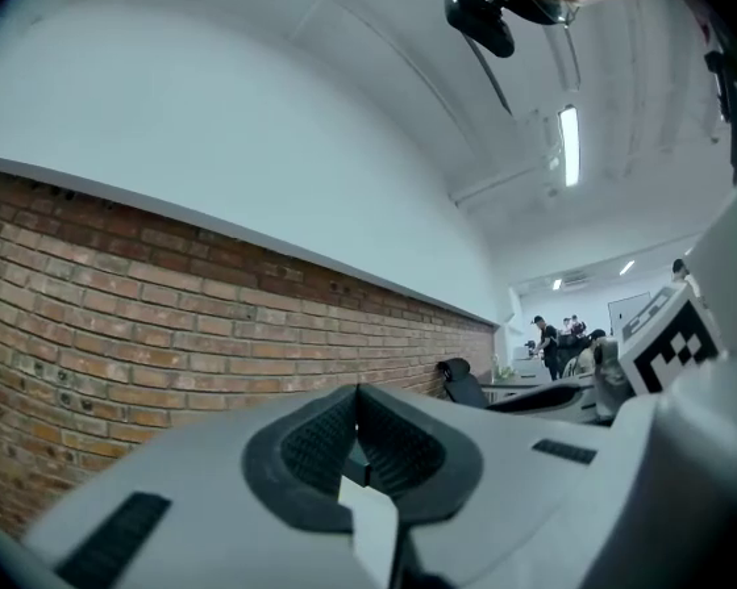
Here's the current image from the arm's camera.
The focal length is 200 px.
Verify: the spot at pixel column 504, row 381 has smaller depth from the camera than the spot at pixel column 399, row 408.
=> No
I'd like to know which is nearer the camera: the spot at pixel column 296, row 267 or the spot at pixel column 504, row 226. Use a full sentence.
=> Of the spot at pixel column 504, row 226 and the spot at pixel column 296, row 267, the one nearer the lens is the spot at pixel column 296, row 267.
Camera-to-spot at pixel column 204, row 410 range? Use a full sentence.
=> Measured from the camera, the spot at pixel column 204, row 410 is 0.42 meters away.
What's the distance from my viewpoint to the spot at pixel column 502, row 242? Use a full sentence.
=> Judging by eye, the spot at pixel column 502, row 242 is 3.21 meters from the camera.
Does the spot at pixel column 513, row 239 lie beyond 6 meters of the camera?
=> No
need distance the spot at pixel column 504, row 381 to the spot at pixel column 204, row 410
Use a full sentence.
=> The straight-line distance between the spot at pixel column 504, row 381 and the spot at pixel column 204, row 410 is 2.17 meters.
